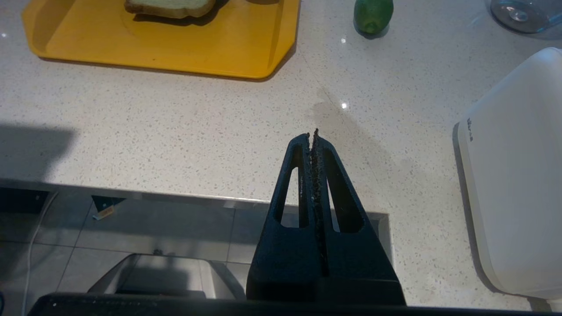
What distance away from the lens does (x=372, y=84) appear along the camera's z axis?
0.43m

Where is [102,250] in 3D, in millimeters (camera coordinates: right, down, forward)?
(-697, 357, 1081)

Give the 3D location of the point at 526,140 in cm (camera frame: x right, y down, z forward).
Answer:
(24.3, -1.8, 27.6)

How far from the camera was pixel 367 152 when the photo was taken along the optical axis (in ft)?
1.26

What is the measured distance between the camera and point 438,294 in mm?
312

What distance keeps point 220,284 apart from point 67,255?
60.4 cm

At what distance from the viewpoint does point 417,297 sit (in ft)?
1.02

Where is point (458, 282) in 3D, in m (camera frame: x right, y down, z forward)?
(0.202, 0.142, 0.319)

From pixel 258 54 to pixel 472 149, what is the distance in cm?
33.2

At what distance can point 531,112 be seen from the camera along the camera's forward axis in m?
0.27

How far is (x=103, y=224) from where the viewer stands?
1128 mm

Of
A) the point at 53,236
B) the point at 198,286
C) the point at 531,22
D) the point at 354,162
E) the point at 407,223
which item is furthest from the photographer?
the point at 53,236

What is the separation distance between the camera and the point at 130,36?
0.46m

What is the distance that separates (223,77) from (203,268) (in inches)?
32.58

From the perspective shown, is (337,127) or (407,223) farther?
(337,127)

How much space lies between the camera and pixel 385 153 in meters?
0.38

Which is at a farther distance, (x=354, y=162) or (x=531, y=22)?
(x=531, y=22)

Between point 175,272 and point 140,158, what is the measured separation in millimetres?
801

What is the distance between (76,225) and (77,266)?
0.547 ft

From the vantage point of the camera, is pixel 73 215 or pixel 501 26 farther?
pixel 73 215

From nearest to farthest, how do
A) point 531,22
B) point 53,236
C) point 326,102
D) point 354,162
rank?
point 354,162 < point 326,102 < point 531,22 < point 53,236

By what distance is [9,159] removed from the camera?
359 mm

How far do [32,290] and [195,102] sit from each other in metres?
1.13
